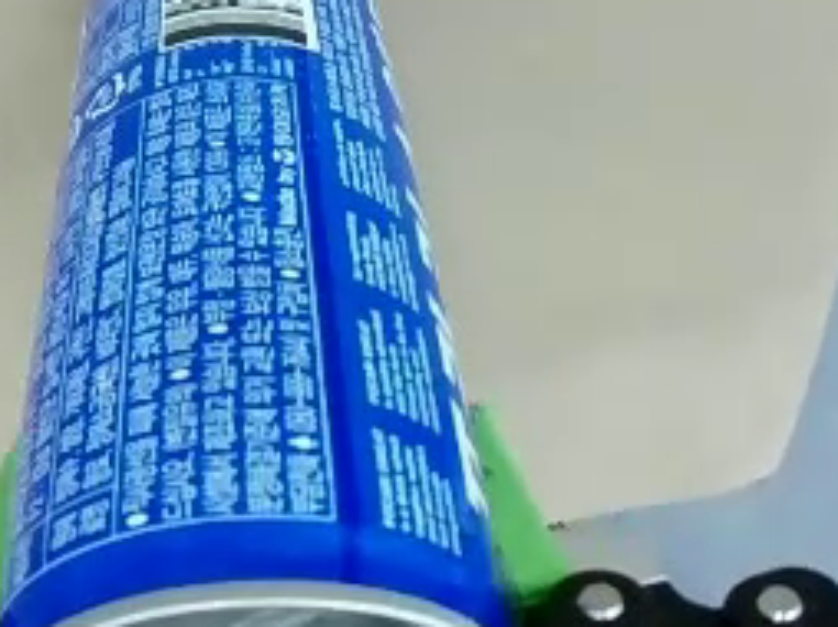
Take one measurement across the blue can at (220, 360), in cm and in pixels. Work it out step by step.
Real size ~ 5.3 cm
Edge pixels: (38, 355), (457, 368)
Size in pixels = sqrt((457 - 38)**2 + (368 - 355)**2) = 419 px
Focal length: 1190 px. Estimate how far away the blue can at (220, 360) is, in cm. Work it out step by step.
Distance = focal length * real size / size in pixels = 1190 * 5.3 / 419 = 15.1 cm
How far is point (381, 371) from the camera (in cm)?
13.8
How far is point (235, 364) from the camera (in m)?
0.134
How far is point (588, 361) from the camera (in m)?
0.292
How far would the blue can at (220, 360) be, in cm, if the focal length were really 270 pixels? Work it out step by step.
Distance = focal length * real size / size in pixels = 270 * 5.3 / 419 = 3.4 cm
